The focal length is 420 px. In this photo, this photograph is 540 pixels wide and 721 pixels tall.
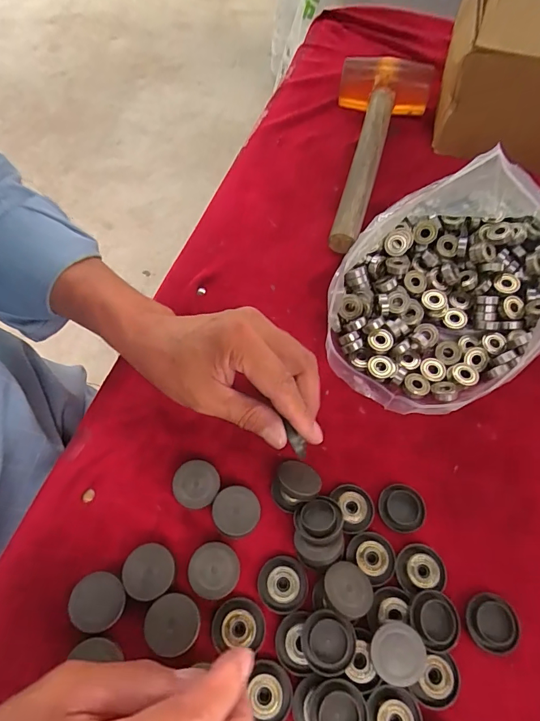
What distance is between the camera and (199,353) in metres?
0.267

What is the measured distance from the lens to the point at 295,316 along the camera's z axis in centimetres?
38.8

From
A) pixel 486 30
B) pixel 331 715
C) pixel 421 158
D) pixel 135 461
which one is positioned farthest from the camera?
pixel 421 158

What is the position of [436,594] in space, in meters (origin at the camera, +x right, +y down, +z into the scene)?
(0.107, 0.150, 0.270)

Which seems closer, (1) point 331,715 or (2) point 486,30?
(1) point 331,715

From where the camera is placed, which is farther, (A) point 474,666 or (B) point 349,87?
(B) point 349,87

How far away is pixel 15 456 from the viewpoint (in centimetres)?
34.7

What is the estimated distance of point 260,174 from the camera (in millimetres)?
469

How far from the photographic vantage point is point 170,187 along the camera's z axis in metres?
1.466

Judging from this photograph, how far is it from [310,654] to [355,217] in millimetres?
355

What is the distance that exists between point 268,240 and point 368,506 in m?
0.284

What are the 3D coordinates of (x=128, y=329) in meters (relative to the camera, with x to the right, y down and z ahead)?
(-0.097, -0.022, 0.289)

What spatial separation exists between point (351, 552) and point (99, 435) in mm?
207

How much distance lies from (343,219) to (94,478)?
0.316m

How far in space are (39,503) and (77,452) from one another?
0.139 ft

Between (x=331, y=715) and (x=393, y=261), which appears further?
(x=393, y=261)

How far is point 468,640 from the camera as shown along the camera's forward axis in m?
0.270

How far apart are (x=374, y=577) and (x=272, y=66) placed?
2156 mm

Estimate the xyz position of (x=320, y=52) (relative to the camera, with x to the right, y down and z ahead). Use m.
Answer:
(0.072, -0.439, 0.601)

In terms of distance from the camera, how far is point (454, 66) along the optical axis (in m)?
0.447

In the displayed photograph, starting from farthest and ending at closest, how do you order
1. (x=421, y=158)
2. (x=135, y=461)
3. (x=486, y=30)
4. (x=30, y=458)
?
(x=421, y=158) → (x=486, y=30) → (x=30, y=458) → (x=135, y=461)

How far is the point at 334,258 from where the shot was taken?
413 mm

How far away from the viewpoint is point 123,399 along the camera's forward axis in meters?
0.338
